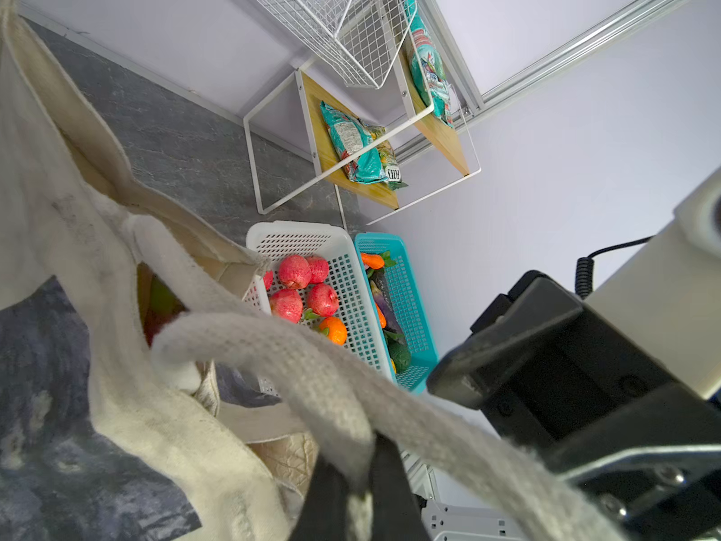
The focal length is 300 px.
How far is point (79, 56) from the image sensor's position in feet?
1.297

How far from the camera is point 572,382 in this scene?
138 millimetres

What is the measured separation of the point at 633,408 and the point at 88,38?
0.665 meters

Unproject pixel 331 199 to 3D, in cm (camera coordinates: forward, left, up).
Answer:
(81.1, 7.9, 17.8)

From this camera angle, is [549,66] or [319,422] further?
[549,66]

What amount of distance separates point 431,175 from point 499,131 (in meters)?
0.191

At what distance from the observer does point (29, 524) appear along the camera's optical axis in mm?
185

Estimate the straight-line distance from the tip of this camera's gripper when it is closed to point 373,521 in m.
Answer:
0.038

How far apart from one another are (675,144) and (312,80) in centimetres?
71.3

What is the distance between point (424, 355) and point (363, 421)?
79.4 cm

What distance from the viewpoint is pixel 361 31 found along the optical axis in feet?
1.519

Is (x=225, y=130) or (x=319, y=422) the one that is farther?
(x=225, y=130)

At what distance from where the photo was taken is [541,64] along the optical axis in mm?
699

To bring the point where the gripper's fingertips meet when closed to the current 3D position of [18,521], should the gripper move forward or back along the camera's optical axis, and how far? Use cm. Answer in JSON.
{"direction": "forward", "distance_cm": 8.8}

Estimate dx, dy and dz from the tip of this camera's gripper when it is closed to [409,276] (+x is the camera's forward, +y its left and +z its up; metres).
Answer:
(0.750, -0.138, 0.035)

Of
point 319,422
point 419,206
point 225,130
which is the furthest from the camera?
point 419,206

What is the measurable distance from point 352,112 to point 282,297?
0.451 metres

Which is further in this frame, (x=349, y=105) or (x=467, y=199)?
(x=467, y=199)

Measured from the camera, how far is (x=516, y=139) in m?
0.752

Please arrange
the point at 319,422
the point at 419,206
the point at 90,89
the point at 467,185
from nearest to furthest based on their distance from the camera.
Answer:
the point at 319,422 < the point at 90,89 < the point at 467,185 < the point at 419,206

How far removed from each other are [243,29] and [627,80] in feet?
2.503

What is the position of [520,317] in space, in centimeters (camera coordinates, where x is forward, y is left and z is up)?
(11.7, -6.0, -1.6)

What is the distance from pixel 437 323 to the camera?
850mm

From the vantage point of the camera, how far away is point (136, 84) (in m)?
0.452

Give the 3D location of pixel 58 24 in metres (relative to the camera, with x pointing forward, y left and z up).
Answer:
(0.386, 0.402, 0.306)

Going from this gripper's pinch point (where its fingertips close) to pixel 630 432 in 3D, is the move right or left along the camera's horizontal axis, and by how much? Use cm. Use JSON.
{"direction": "right", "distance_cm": 8.0}

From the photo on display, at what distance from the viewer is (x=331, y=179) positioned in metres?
0.533
